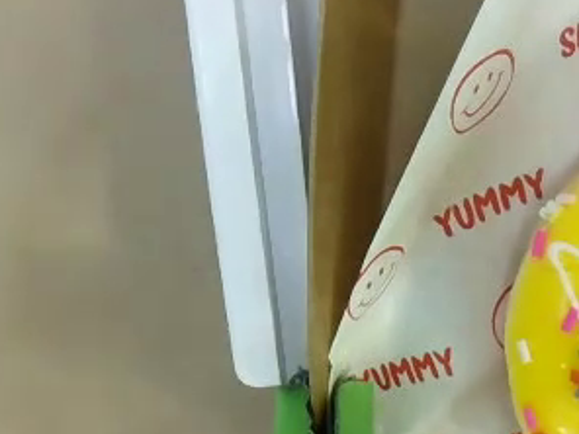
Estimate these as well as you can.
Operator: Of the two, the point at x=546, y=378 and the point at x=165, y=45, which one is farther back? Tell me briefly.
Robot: That's the point at x=165, y=45.
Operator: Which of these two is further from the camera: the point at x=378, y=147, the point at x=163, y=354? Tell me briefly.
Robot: I think the point at x=163, y=354.
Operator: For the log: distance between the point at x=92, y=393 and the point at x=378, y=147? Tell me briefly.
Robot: Roughly 11.0 centimetres.
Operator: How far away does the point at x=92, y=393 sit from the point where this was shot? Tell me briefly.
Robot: Looks like 19.4 centimetres.
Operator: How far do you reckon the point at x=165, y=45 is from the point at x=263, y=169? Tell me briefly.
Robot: The distance is about 4.3 centimetres.
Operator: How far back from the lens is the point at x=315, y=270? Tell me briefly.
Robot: It's 13.6 centimetres away.
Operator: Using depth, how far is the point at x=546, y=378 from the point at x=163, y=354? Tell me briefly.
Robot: approx 10.1 centimetres
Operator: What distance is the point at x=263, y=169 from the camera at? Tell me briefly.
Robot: It's roughly 13.9 centimetres from the lens.
